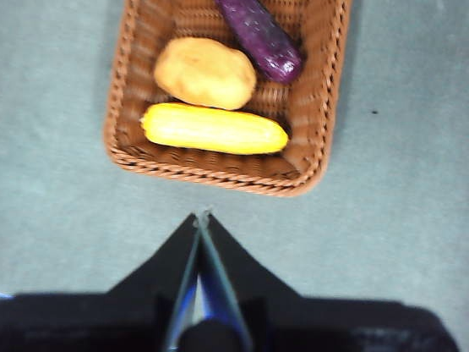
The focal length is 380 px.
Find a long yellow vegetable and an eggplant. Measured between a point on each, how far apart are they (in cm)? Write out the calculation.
Long yellow vegetable: pixel (180, 125), depth ≈ 33.3 cm
Eggplant: pixel (264, 41), depth ≈ 33.6 cm
Difference in the image plane ≈ 10.5 cm
Depth difference = 33.6 - 33.3 = 0.3 cm
Straight-line distance = sqrt(difference in the image plane^2 + depth difference^2) = sqrt(10.5^2 + 0.3^2) = 10.5 cm
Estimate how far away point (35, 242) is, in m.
0.40
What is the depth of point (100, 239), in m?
0.39
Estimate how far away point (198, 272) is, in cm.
11.4
